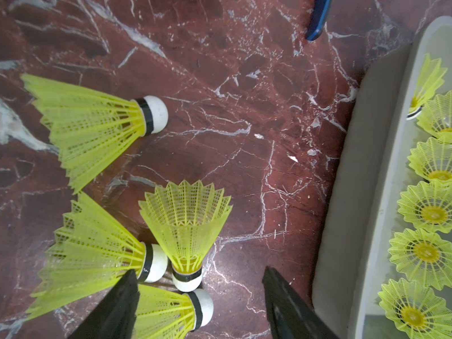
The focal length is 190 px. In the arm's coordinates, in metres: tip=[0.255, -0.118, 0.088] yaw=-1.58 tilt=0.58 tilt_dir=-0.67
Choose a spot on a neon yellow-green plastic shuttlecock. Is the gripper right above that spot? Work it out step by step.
Neon yellow-green plastic shuttlecock: at (416, 310)
Where the gripper would land: (179, 245)
Error right in the picture ≈ 0.341 m
Error up in the picture ≈ -0.138 m
Picture right, in the arm's axes = (cos(yaw), sin(yaw)) = (cos(-1.58), sin(-1.58)) = (-0.009, -1.000)
Picture up, in the arm's axes = (-sin(yaw), cos(yaw)) = (1.000, -0.009)
Move = error right · picture right + error up · picture up = 0.341 · (-0.009, -1.000) + (-0.138) · (1.000, -0.009) = (-0.141, -0.340) m
Goal = tip + move = (0.255, -0.118) + (-0.141, -0.340) = (0.114, -0.458) m
Distance to move = √((-0.141)² + (-0.340)²) = 0.368 m
Lined up (within 0.02 m)? 0.368 ≥ 0.02, so no
